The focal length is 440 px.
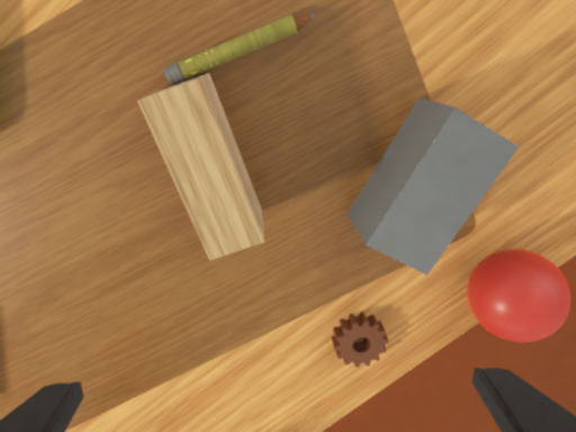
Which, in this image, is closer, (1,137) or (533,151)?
(1,137)

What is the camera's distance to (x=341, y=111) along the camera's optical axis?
0.967ft

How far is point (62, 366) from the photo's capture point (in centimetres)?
34.7

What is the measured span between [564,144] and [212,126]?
0.833ft

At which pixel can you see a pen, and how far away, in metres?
[236,47], 0.265 metres

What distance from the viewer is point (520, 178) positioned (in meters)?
0.323

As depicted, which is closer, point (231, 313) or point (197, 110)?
point (197, 110)

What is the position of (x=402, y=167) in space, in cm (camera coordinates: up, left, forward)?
(3.0, -7.1, 27.1)

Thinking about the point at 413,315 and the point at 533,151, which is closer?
the point at 533,151

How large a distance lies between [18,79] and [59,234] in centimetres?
10.5

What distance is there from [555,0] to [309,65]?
0.163m

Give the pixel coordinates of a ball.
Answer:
(519, 295)

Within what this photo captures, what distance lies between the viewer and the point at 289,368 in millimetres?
366

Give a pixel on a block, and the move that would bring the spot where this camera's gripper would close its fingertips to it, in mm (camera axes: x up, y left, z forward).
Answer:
[205, 164], offset (65, 44, 147)

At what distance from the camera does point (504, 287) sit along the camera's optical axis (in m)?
0.294

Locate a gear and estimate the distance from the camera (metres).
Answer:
[362,347], 0.356 metres

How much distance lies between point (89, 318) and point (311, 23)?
26.6 cm

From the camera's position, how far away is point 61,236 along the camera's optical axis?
1.014 feet

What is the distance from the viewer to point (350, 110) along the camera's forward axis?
29.5 centimetres

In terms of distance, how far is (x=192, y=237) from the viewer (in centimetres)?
31.8

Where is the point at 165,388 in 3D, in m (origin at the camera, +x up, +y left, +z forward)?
(-0.143, 0.101, 0.363)
